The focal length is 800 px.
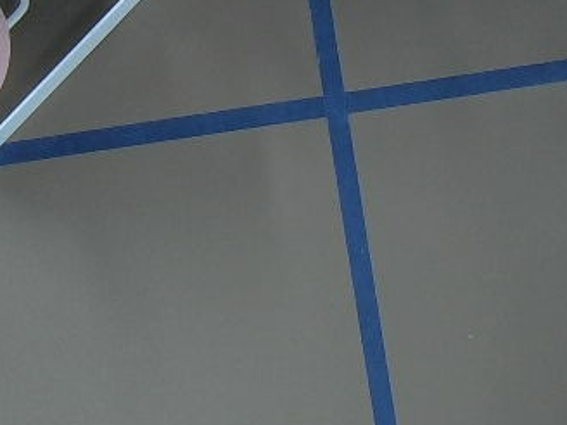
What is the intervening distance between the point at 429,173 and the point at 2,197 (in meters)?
0.196

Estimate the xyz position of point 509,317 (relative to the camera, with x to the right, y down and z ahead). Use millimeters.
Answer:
(105, 49, 367)

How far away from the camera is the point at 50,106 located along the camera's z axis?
38.0 centimetres

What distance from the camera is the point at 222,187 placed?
0.375m

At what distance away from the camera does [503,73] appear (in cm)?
37.0

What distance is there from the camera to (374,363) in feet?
1.213

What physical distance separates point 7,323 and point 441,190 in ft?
0.681

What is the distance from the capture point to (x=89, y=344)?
0.376 metres

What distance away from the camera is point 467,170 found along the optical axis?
0.370m

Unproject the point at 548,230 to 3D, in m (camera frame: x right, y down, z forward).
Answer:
(0.124, 0.008, 0.367)

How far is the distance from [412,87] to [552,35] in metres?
0.070

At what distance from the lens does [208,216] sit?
37.5 centimetres

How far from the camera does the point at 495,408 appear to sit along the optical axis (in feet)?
1.202

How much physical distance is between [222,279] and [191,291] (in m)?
0.015

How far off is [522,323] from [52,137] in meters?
0.233

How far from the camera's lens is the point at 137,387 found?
37.4 cm

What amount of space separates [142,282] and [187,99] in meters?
0.087

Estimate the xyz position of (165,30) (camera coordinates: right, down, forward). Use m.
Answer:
(-0.054, -0.084, 0.378)
